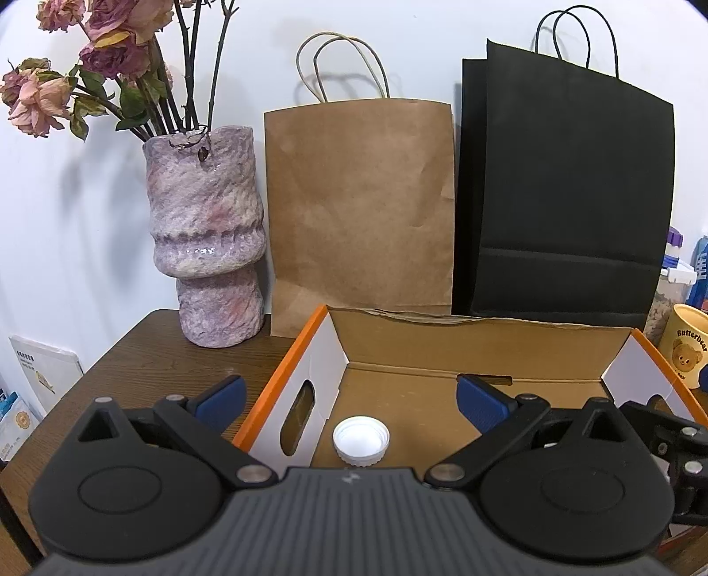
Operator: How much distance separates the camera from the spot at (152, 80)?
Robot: ~0.209 m
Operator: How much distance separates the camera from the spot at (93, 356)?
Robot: ~0.561 m
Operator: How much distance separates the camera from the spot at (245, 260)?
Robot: ~0.327 m
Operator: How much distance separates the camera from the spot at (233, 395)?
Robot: ~0.121 m
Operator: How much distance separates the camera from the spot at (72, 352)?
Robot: ~0.568 m
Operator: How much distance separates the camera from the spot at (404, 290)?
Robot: ~0.345 m
